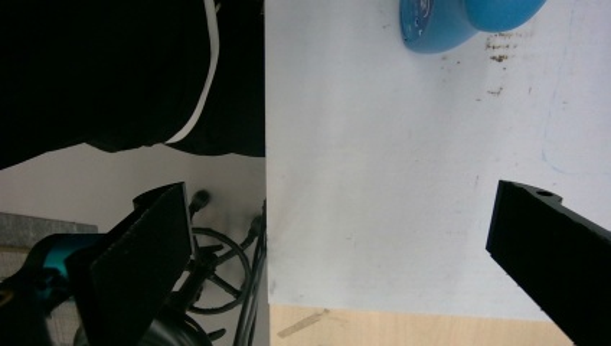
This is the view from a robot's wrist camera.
From the camera's viewpoint, the farther of the point at (448, 297) and the point at (85, 169) is the point at (85, 169).
From the lens, the point at (317, 232) is about 38 centimeters away.
A straight line from the point at (85, 169) to the point at (448, 297) would be 120 centimeters long.
The point at (144, 235) is at a depth of 8 centimeters.
